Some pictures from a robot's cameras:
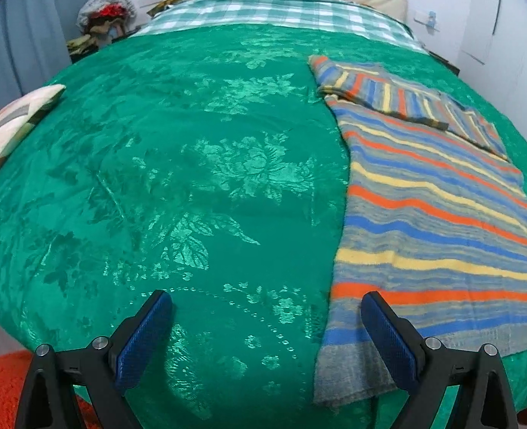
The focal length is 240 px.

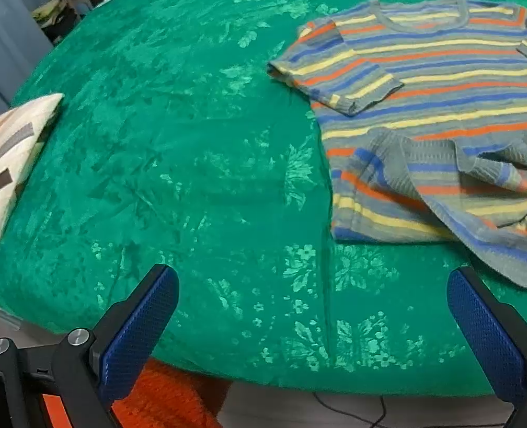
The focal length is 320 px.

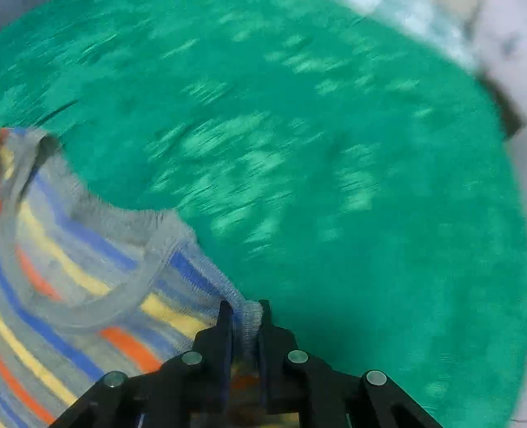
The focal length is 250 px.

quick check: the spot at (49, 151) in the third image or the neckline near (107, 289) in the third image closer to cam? The neckline near (107, 289) in the third image
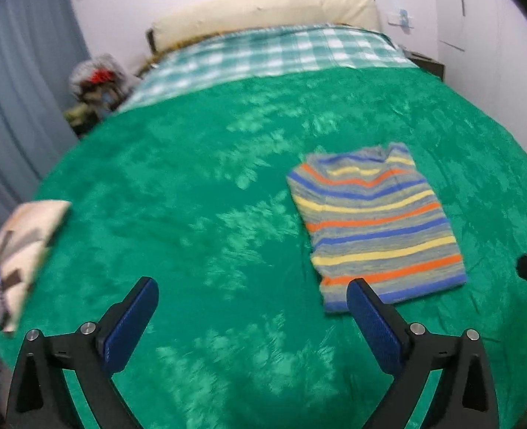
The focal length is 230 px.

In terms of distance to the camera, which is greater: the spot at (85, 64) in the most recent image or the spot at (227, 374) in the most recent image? The spot at (85, 64) in the most recent image
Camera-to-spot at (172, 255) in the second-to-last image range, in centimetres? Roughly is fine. 15 centimeters
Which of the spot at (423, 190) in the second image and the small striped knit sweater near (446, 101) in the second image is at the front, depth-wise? The spot at (423, 190) in the second image
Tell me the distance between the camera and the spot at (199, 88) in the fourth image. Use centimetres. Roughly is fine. 89 centimeters
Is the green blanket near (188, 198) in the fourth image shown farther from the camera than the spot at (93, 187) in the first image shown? Yes
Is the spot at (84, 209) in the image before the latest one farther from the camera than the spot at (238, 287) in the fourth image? No
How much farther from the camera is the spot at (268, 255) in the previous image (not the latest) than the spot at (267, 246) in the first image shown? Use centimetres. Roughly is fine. 2 centimeters
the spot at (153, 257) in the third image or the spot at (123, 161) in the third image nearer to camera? The spot at (153, 257) in the third image
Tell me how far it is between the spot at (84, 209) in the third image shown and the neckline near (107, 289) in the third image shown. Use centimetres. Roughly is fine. 6 centimeters
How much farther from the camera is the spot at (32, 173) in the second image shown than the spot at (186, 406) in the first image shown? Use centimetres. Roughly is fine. 42 centimeters
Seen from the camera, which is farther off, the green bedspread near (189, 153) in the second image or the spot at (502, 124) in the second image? The green bedspread near (189, 153) in the second image
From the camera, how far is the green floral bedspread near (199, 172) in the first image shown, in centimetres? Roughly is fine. 18 centimeters
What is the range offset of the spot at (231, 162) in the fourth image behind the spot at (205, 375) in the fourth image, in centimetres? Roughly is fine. 24 centimeters
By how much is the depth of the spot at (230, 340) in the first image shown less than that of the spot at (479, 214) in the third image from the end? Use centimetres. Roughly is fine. 13 centimeters
